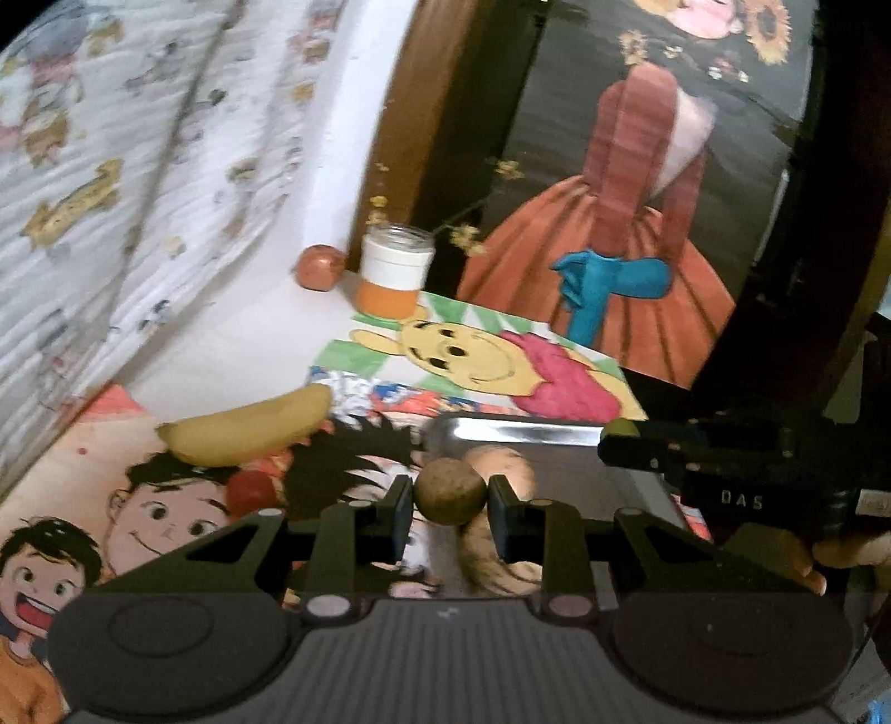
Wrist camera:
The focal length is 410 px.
In normalised coordinates running from -1 at the right edge to +1 at the left edge, is the yellow banana's horizontal coordinate positive or negative? Positive.
Would the yellow banana need a longer hook than the small round brown fruit at 449,490 to pull it in to the camera? Yes.
Suppose a depth sensor read the reddish round fruit at 319,268 as exactly as far away as the red tomato at 251,490, and the reading for the red tomato at 251,490 was accurate. Was the reading for the reddish round fruit at 319,268 too low or too high? Too low.
Quick one: tapping the yellow banana to move it farther from the small round brown fruit at 449,490. left or right side, as seen in the image? Right.
If both were equally far from the lens, would the small round brown fruit at 449,490 block less of the view behind it than the reddish round fruit at 319,268? Yes.
If a depth cutoff kept only the closer of the yellow banana and the small round brown fruit at 449,490, would the yellow banana be kept? No.
